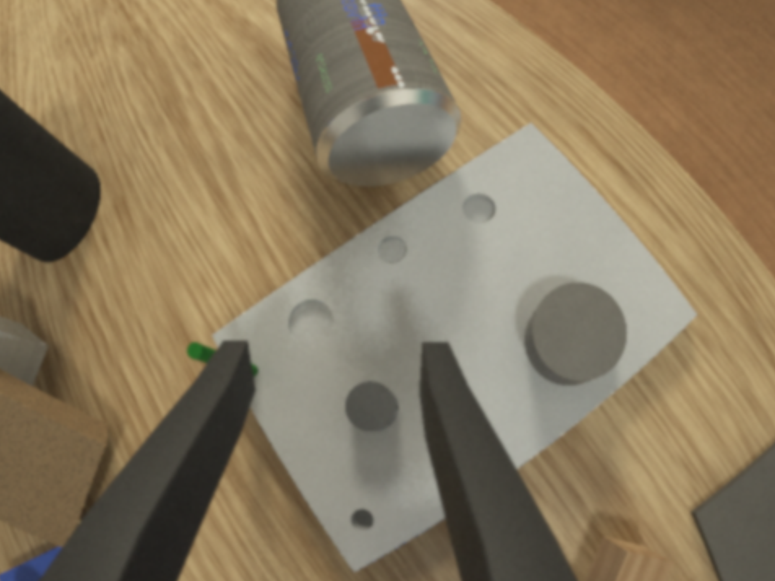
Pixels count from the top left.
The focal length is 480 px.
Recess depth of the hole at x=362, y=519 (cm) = 0.9
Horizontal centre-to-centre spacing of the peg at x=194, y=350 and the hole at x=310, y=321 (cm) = 3.4
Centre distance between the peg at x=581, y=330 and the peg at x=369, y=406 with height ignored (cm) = 8.5
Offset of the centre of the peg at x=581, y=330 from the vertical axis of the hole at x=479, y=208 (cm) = 7.1
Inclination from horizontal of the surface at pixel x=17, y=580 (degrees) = 0
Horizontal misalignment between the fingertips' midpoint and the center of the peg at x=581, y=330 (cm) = 8.2
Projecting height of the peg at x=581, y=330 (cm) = 2.0
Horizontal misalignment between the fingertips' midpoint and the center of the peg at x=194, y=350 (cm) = 5.7
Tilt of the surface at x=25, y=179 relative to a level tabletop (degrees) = 90
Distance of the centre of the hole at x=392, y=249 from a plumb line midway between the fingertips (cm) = 6.3
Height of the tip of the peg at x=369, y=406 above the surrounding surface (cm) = 1.3
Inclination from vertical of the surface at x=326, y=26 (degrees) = 71
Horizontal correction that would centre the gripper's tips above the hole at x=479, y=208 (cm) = 9.3
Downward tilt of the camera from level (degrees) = 72
